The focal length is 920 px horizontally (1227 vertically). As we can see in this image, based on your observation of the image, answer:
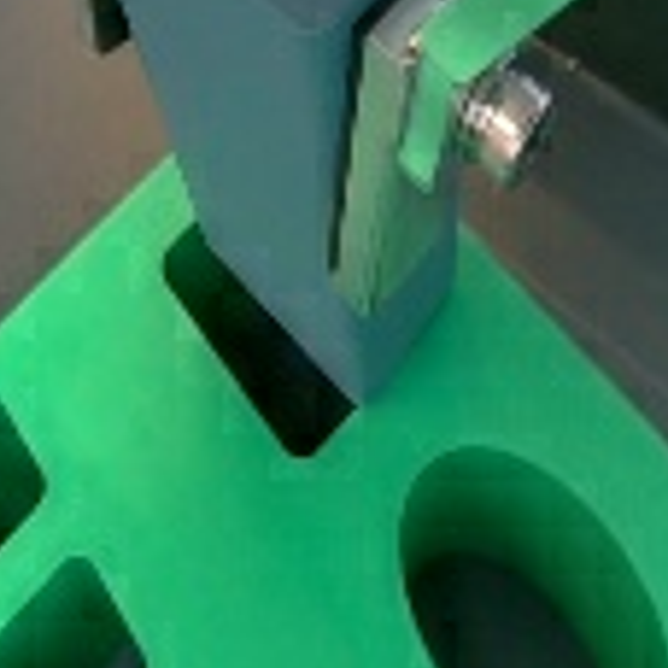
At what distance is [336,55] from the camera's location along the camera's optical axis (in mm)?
111

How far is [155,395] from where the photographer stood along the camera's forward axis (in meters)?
0.199

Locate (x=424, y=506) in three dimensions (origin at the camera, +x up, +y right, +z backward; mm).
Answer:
(-28, 19, -201)

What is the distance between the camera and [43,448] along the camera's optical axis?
0.196 metres

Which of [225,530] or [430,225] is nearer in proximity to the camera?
[430,225]

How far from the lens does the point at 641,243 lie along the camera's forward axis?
10.24 inches

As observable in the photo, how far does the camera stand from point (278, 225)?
15.7 cm

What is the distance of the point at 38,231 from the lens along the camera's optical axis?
27.7 centimetres

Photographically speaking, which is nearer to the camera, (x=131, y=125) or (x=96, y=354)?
(x=96, y=354)

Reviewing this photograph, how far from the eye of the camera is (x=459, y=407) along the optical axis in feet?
0.635

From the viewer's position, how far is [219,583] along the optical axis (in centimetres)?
18.3

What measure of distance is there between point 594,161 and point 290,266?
0.133m

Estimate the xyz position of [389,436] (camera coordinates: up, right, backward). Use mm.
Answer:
(-16, 11, -192)

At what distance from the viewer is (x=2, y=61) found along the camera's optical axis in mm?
303

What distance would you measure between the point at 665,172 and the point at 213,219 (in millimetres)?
145

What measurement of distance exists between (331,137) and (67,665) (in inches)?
5.09

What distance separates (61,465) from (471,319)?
91 mm

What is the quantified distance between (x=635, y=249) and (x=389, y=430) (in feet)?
0.334

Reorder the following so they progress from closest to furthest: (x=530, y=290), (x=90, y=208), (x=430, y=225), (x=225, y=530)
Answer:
(x=430, y=225) → (x=225, y=530) → (x=530, y=290) → (x=90, y=208)

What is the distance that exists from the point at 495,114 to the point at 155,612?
0.110 metres

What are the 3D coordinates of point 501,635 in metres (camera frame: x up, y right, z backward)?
(-0.053, 0.038, -0.223)

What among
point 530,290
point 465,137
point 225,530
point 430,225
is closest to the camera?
point 465,137
